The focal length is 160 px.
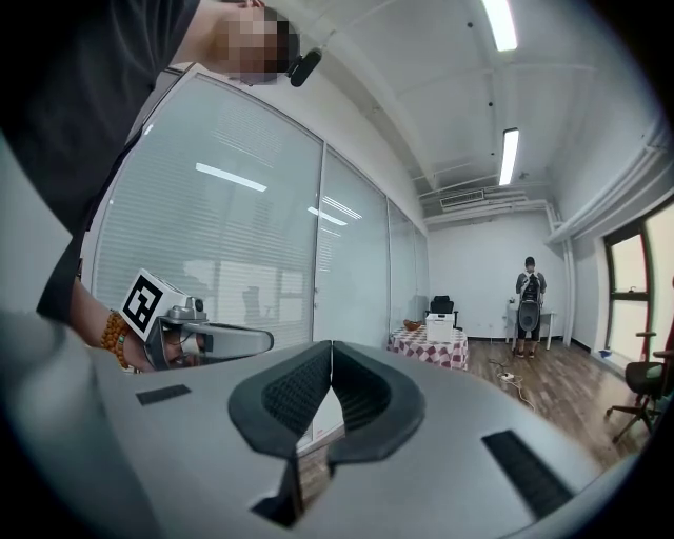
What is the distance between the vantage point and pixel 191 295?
541 mm

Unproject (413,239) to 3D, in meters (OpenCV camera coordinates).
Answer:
(1.399, -0.471, 2.656)

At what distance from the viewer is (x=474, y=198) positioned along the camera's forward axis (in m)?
2.390

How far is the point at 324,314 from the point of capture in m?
1.060

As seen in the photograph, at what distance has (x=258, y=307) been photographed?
29.88 inches

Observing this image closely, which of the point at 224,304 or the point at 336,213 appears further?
the point at 336,213

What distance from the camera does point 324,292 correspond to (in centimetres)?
107.7

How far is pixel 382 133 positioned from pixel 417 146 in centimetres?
61.4

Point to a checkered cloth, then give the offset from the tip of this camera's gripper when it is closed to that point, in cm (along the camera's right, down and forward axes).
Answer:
[430, 344], offset (84.8, 64.4, 109.4)

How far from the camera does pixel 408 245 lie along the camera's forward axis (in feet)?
7.918

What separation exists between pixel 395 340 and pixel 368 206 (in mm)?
1417

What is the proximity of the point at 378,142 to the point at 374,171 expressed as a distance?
77.3 centimetres

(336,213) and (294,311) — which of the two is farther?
(336,213)

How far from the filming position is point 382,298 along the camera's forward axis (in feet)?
5.465

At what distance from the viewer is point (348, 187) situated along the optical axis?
1373mm

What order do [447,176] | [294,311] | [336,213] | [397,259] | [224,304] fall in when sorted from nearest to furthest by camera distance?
[224,304], [294,311], [336,213], [397,259], [447,176]

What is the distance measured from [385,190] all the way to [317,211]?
1348 millimetres

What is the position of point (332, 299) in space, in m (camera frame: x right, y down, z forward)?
(-0.018, 0.240, 1.122)
